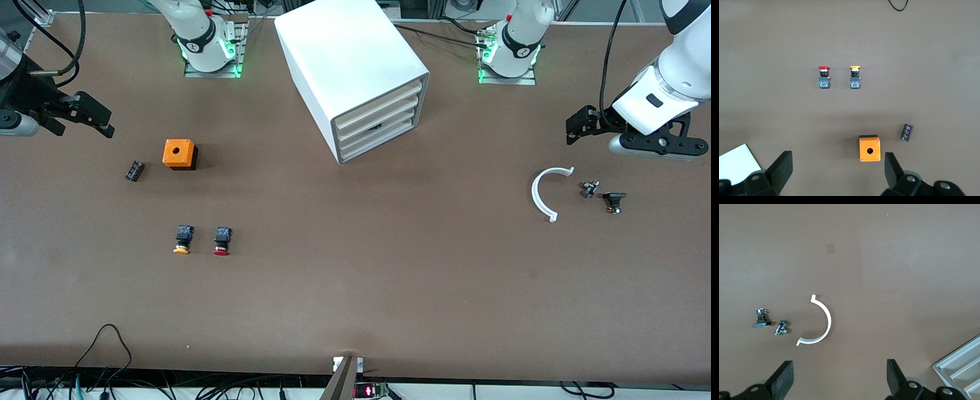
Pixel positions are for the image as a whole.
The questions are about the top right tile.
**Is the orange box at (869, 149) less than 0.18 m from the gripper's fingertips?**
no

